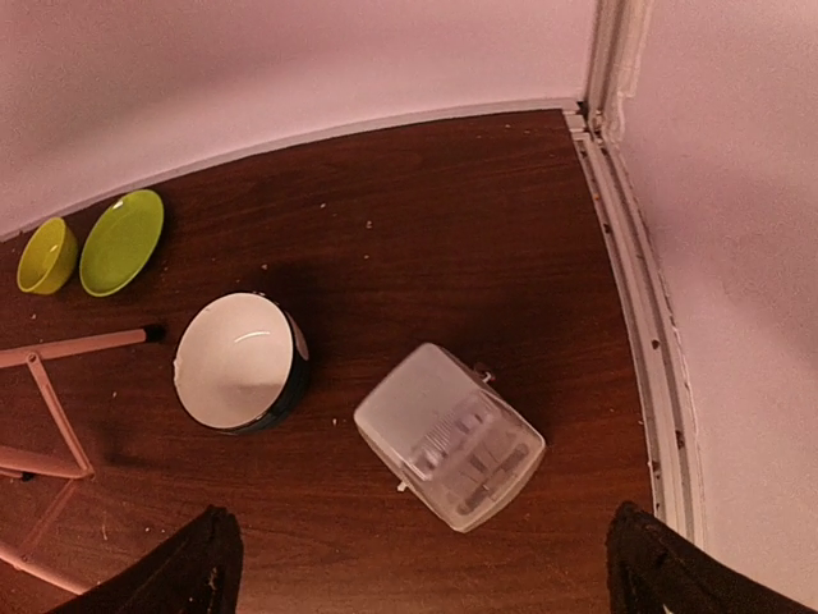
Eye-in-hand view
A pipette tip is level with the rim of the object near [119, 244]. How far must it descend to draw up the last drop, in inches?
Approximately 0.5 inches.
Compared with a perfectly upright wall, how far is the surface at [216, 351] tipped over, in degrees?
Approximately 30°.
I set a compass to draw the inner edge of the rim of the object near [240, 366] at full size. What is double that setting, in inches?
Approximately 4.1 inches.
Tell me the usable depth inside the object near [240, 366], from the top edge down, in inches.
Approximately 2.1 inches.
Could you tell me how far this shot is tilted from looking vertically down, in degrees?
Approximately 25°.
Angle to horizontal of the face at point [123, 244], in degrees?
Approximately 4°.
